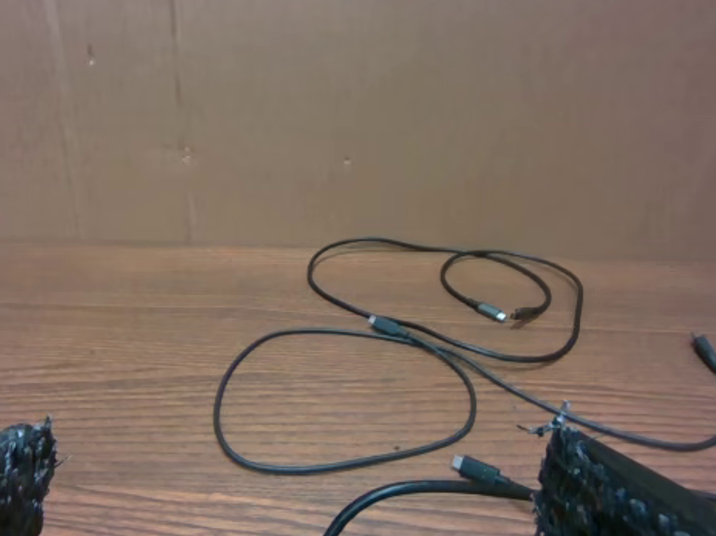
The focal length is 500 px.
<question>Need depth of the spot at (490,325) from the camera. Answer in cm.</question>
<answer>I'd say 49.0 cm.</answer>
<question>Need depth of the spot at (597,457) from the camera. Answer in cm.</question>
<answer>I'd say 8.5 cm.</answer>
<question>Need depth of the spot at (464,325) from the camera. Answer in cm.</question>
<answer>I'd say 48.7 cm.</answer>
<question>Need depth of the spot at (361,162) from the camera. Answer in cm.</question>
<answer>I'd say 59.8 cm.</answer>
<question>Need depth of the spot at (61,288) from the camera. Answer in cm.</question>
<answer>I'd say 50.6 cm.</answer>
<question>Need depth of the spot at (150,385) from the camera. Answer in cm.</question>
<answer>I'd say 37.9 cm.</answer>
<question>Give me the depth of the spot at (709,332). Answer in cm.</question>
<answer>50.4 cm or so.</answer>
